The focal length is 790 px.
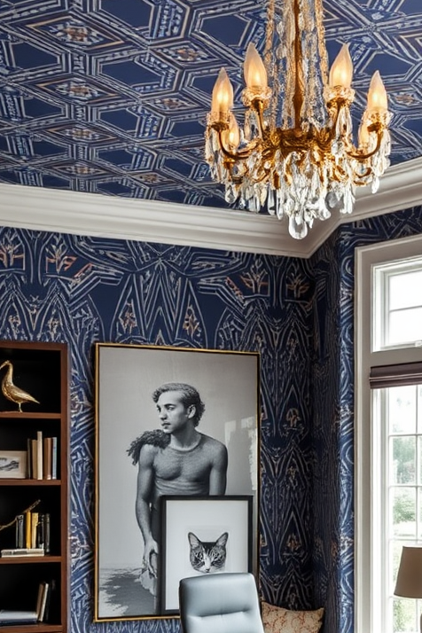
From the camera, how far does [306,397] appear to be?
16.6ft

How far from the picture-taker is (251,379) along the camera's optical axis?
16.3ft

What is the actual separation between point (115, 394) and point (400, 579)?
2.31 metres

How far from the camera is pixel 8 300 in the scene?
4798mm

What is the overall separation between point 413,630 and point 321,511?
95cm

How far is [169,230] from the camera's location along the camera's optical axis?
16.4 feet

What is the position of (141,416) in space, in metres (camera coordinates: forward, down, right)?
(4.78, 0.61, -0.42)

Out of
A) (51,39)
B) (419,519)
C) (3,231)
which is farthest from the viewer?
(3,231)

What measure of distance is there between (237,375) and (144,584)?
1.40 m

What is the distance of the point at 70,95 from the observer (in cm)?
369

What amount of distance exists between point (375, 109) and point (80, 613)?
341cm

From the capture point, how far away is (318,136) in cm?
225

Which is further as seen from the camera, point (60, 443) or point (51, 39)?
point (60, 443)

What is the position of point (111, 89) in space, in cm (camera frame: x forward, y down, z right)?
(362, -94, -41)

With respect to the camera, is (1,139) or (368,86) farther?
(1,139)

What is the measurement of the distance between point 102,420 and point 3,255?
3.60ft

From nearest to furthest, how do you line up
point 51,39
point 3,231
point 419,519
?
1. point 51,39
2. point 419,519
3. point 3,231

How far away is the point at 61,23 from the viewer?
10.3 feet

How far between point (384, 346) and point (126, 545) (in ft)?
6.28

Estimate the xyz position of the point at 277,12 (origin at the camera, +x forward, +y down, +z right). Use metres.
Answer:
(2.83, -0.99, 0.23)

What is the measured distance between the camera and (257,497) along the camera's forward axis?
4845 millimetres

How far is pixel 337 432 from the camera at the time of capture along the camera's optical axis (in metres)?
4.40

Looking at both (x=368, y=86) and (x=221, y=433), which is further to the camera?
(x=221, y=433)
